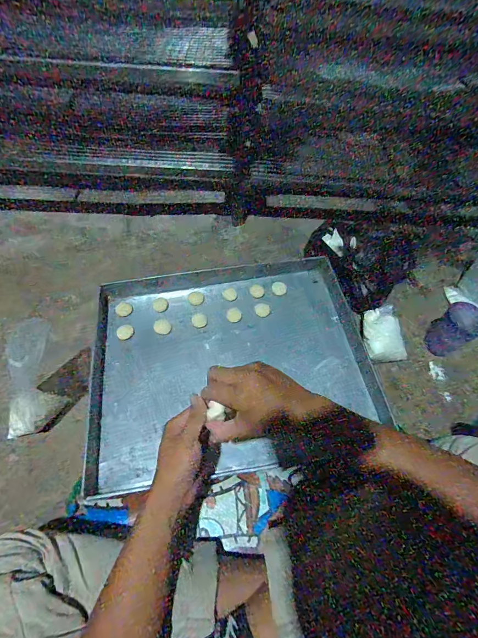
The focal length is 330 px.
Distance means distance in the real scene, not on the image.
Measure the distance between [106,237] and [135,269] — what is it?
10.8 centimetres

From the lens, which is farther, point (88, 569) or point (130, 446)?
point (130, 446)

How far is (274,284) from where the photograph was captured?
75.2 centimetres

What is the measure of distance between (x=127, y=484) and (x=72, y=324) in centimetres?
36.1

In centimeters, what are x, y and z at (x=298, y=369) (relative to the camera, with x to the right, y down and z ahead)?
(12.4, 10.5, 68.2)

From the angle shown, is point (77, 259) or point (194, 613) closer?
point (194, 613)

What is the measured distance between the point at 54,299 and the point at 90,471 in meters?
0.385

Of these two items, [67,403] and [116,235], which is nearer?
[67,403]

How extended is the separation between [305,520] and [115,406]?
0.376 m

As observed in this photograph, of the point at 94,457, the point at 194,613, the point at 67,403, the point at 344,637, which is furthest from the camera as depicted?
the point at 67,403

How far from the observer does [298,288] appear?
29.36 inches

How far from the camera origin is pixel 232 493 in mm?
535

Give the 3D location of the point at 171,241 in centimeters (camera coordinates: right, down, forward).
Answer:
(-18.5, -21.4, 90.1)

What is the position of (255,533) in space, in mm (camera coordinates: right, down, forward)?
(26, 329, 504)

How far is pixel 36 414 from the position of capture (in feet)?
1.998

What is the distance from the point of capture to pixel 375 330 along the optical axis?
26.60 inches

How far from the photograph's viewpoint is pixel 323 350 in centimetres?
67.9

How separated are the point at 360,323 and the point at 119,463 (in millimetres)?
528

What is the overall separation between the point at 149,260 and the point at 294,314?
42.8 centimetres

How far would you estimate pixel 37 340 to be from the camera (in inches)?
26.03

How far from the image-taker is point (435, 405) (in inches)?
23.65

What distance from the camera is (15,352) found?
2.060 ft

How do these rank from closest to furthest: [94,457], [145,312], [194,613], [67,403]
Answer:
[194,613] → [94,457] → [67,403] → [145,312]
